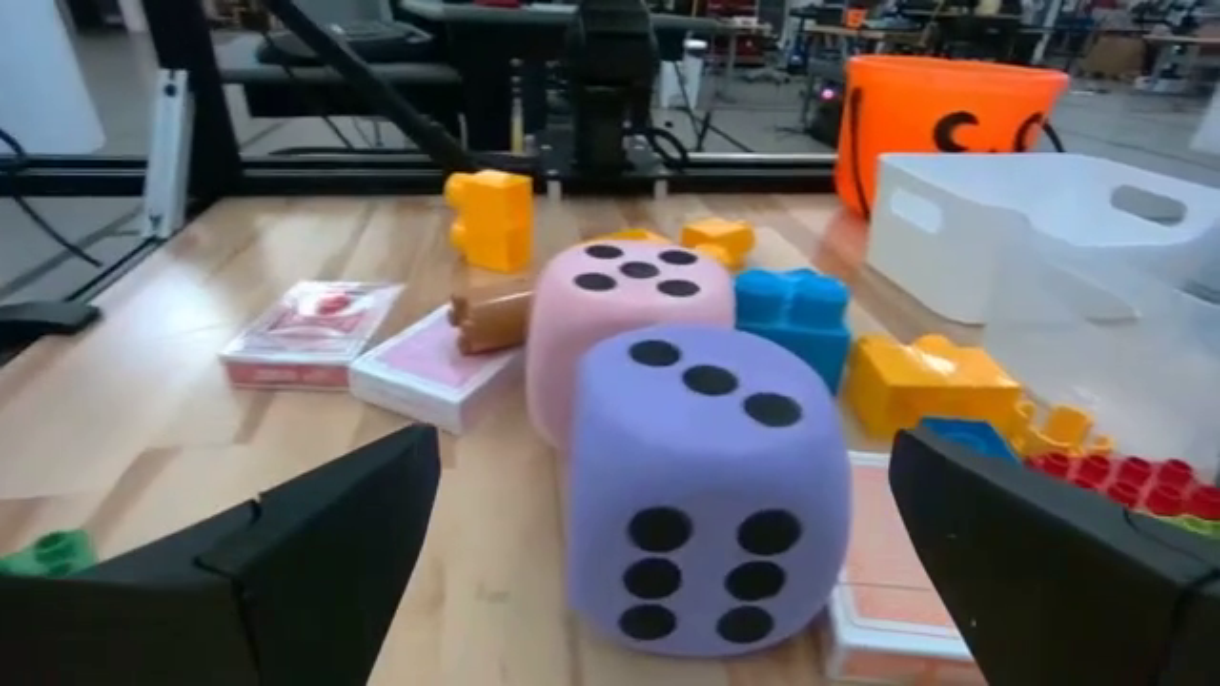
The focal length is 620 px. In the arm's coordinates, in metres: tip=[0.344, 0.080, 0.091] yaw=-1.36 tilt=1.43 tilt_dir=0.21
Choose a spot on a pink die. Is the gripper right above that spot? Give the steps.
Pink die: pixel (616, 286)
Where the gripper would land: below the image
Error right in the image ≈ -0.008 m
Error up in the image ≈ 0.142 m
Image right, in the arm's axes = (cos(yaw), sin(yaw)) = (cos(-1.36), sin(-1.36)) = (0.209, -0.978)
Image up, in the arm's axes = (-sin(yaw), cos(yaw)) = (0.978, 0.209)
Move = error right × image right + error up × image up = -0.008 × (0.209, -0.978) + 0.142 × (0.978, 0.209) = (0.137, 0.038) m
New position = tip + move = (0.344, 0.080) + (0.137, 0.038) = (0.481, 0.118) m
Distance to move = √(0.137² + 0.038²) = 0.142 m
Lined up (within 0.02 m)? 0.142 ≥ 0.02, so no
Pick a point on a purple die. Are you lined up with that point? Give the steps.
Purple die: pixel (710, 494)
Where the gripper would land: below the image
Error right in the image ≈ 0.016 m
Error up in the image ≈ 0.035 m
Image right, in the arm's axes = (cos(yaw), sin(yaw)) = (cos(-1.36), sin(-1.36)) = (0.209, -0.978)
Image up, in the arm's axes = (-sin(yaw), cos(yaw)) = (0.978, 0.209)
Move = error right × image right + error up × image up = 0.016 × (0.209, -0.978) + 0.035 × (0.978, 0.209) = (0.038, -0.008) m
New position = tip + move = (0.344, 0.080) + (0.038, -0.008) = (0.382, 0.072) m
Distance to move = √(0.038² + (-0.008)²) = 0.039 m
Lined up (within 0.02 m)? 0.039 ≥ 0.02, so no
